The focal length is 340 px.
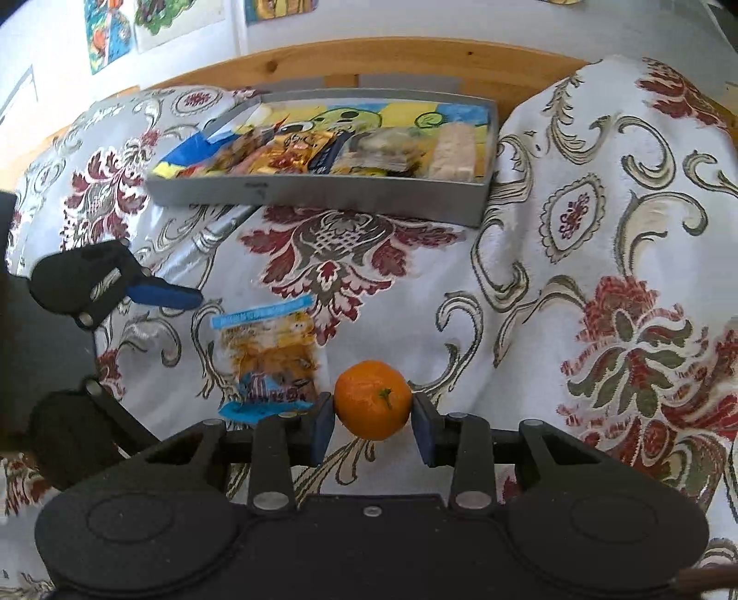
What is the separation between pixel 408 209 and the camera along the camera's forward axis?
0.805 feet

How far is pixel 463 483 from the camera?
6.2cm

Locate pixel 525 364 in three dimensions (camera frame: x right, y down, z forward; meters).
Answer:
(0.075, 0.023, 0.159)

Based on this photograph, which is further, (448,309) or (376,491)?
(448,309)

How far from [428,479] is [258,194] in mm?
256

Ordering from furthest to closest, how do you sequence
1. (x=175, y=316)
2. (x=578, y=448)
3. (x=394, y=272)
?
(x=175, y=316), (x=394, y=272), (x=578, y=448)

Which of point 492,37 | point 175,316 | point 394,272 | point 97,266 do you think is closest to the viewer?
point 97,266

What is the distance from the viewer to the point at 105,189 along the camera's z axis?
1.049ft

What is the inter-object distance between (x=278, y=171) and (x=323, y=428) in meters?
0.258

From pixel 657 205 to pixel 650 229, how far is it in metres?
0.021

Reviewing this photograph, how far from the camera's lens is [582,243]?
0.545ft

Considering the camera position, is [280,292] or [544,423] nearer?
[544,423]

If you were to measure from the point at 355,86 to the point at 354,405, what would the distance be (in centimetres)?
44.6

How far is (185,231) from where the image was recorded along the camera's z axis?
317 millimetres

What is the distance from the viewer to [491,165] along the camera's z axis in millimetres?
231

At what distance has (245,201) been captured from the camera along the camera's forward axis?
0.287 meters

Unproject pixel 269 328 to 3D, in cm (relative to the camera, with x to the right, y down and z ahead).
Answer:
(-7.3, 0.7, 23.2)

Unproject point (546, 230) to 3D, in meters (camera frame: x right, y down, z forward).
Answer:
(0.124, -0.063, 0.219)

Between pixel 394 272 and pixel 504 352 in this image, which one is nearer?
pixel 504 352

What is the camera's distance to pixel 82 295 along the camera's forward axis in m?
0.134

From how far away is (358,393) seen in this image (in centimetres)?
13.5

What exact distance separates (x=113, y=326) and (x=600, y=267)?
0.373 meters

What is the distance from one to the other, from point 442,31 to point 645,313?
468 mm
